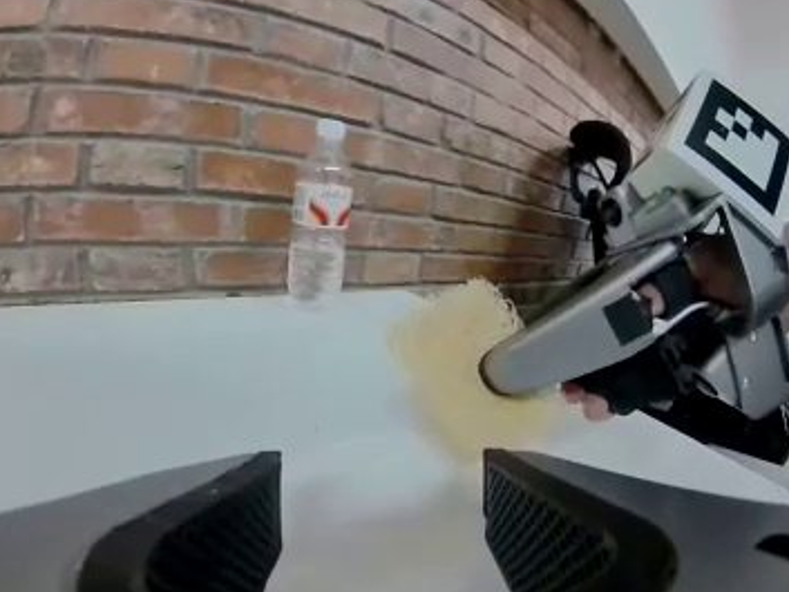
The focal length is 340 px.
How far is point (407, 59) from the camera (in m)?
0.448
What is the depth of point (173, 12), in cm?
27.6
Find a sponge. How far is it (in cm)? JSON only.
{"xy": [443, 342], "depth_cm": 16.2}
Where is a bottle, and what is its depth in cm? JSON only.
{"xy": [325, 184], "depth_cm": 36.2}
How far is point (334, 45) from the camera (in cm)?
38.7
